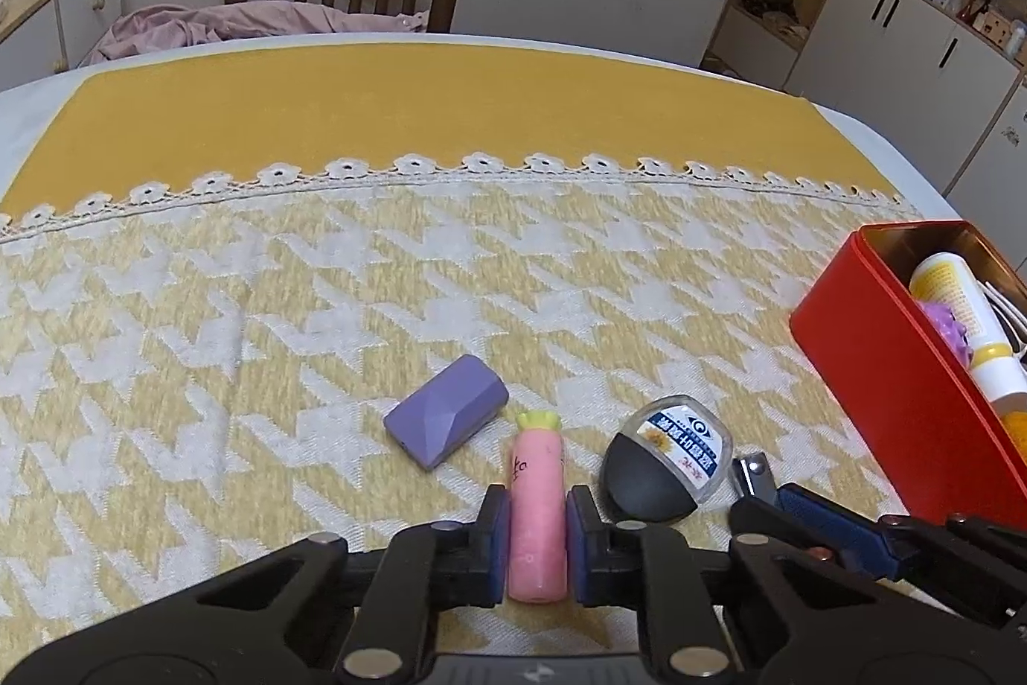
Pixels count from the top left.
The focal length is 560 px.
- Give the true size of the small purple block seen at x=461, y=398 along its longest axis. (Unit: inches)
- About 1.5in, I think.
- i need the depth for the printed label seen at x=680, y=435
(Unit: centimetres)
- The printed label seen at x=680, y=435 sits about 18.3cm away.
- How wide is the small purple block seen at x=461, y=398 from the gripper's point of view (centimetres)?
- Roughly 2.2cm.
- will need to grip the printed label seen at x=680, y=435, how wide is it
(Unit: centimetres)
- roughly 2.9cm
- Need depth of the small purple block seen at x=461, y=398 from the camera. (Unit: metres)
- It's 0.175m away.
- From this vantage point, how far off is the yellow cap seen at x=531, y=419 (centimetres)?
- Maybe 17.6cm.
